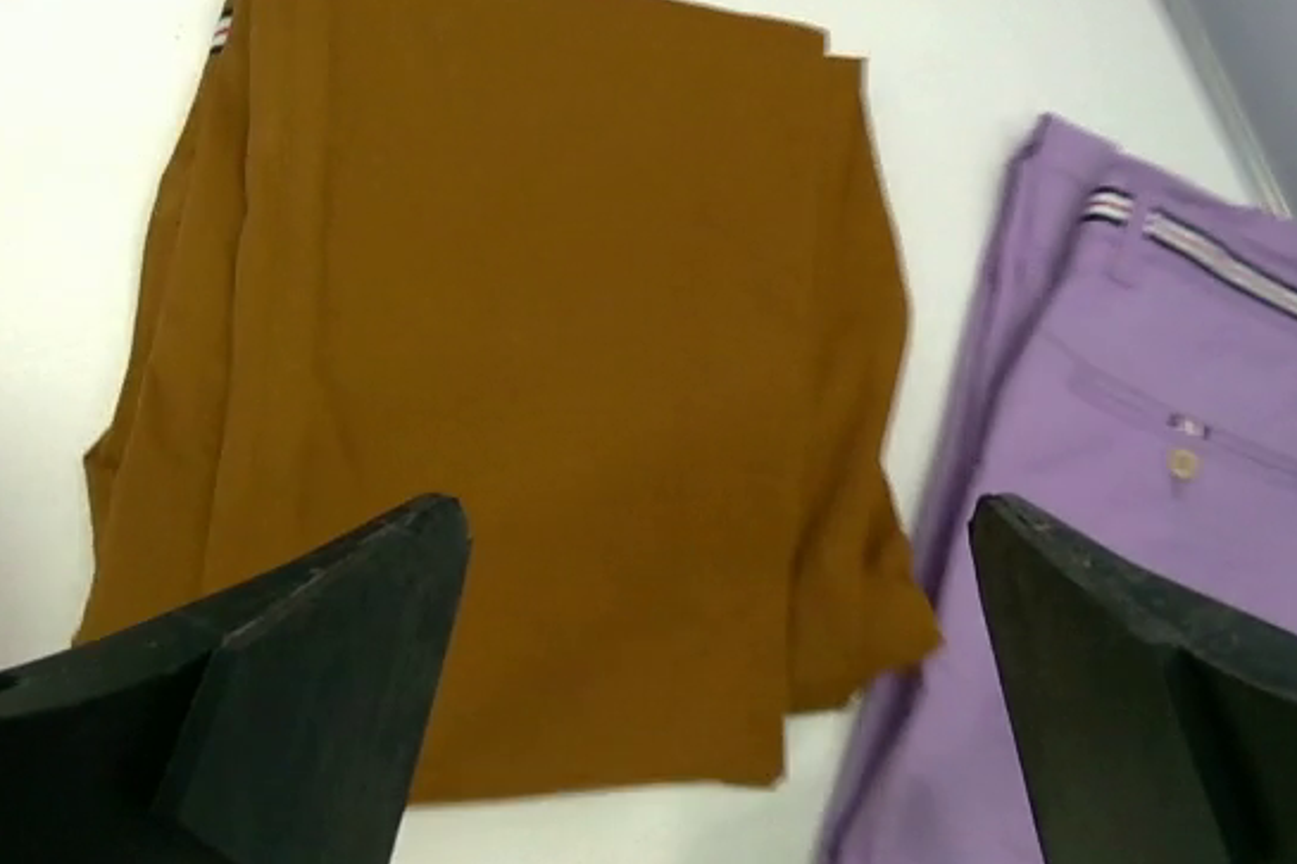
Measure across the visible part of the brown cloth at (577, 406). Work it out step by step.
True size: about 29.0 cm
Opposite edges: (136, 307), (884, 476)
Apparent size = sqrt((884 - 136)^2 + (476 - 307)^2) = 767 px
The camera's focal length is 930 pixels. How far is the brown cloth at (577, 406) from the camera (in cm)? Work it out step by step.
Depth = focal length * true size / apparent size = 930 * 29.0 / 767 = 35.2 cm
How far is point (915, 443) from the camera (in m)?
0.431
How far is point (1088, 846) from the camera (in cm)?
10.1
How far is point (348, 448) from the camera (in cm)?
32.2
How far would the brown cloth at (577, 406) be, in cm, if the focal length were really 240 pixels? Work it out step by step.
Depth = focal length * true size / apparent size = 240 * 29.0 / 767 = 9.1 cm
